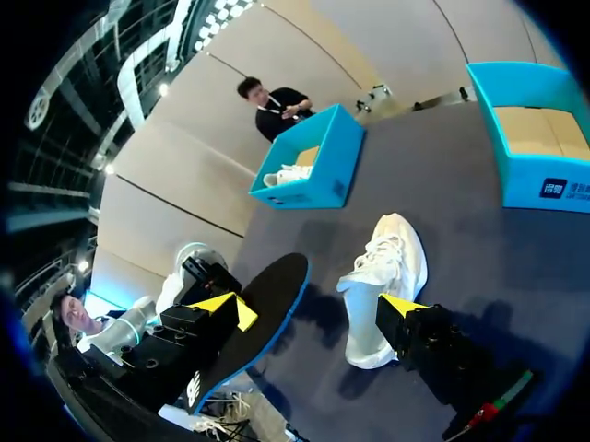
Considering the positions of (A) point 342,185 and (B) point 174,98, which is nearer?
(A) point 342,185

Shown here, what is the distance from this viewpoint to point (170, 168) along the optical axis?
129.0cm

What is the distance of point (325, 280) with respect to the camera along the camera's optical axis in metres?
0.473

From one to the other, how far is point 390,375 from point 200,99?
2176mm

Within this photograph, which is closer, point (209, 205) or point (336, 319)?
point (336, 319)

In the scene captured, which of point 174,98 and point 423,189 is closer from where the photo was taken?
point 423,189

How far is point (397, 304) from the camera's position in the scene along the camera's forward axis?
87mm

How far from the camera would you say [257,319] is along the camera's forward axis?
165mm

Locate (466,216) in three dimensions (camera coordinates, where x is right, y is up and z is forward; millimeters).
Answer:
(300, 18, 276)

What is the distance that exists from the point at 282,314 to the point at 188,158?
177.4cm

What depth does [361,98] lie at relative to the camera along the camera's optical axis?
203.7 cm

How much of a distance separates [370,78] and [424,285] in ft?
8.162

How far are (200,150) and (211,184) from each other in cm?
36.3

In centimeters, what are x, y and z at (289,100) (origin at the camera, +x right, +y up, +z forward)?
(-15.1, 104.7, 136.7)

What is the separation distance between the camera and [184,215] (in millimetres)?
1389

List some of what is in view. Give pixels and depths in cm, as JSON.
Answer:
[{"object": "shoe", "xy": [387, 277], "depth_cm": 23.5}, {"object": "insole", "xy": [259, 322], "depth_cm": 16.1}]

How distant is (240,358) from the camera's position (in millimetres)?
136

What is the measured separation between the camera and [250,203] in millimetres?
1824
